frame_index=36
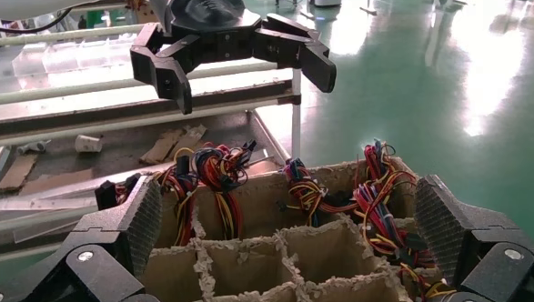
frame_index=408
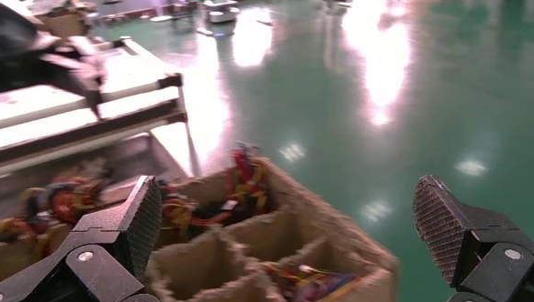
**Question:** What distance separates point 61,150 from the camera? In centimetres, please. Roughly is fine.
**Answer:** 103 centimetres

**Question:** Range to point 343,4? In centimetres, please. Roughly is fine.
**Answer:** 586 centimetres

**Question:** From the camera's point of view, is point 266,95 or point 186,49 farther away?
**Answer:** Point 186,49

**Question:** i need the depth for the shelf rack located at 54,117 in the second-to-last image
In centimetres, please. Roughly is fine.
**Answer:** 102 centimetres

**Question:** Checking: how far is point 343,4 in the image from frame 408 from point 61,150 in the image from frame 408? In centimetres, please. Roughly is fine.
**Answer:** 553 centimetres

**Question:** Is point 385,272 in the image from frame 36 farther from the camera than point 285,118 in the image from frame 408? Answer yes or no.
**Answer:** No

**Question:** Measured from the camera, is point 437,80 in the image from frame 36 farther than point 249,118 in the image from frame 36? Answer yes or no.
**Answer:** Yes

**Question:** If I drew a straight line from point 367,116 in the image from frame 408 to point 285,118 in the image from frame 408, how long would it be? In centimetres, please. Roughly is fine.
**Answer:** 57 centimetres

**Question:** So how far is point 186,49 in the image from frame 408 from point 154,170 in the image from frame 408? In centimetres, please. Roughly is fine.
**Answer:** 325 centimetres

